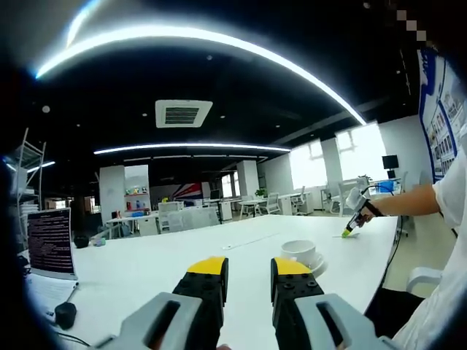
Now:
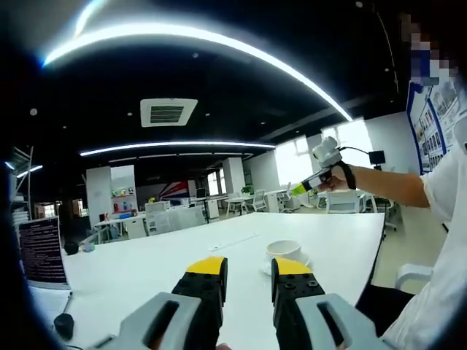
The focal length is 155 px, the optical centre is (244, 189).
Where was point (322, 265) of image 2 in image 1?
[335, 266]
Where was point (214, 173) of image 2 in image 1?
[228, 176]
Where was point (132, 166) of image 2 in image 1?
[146, 166]
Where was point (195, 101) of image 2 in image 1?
[210, 103]
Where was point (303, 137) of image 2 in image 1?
[318, 141]
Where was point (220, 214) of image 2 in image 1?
[233, 216]
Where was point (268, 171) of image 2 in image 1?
[283, 175]
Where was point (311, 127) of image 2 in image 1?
[326, 131]
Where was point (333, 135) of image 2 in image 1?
[347, 140]
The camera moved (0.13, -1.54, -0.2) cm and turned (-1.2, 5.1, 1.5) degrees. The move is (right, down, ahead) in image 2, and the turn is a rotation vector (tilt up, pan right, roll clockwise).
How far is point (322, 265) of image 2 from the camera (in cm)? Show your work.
Match in image 1: (335, 266)
Lens distortion: too large to triangulate
Depth ≈ 35.8 cm
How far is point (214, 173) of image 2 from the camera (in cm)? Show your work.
Match in image 1: (228, 176)
Lens distortion: small
Corrected for the turn = (228, 176) rotated by (1.2, -5.1, -1.5) degrees = (213, 173)
Parallax in x = 213 - 214 = -1 px, too small to triangulate
Depth ≈ 613.7 cm
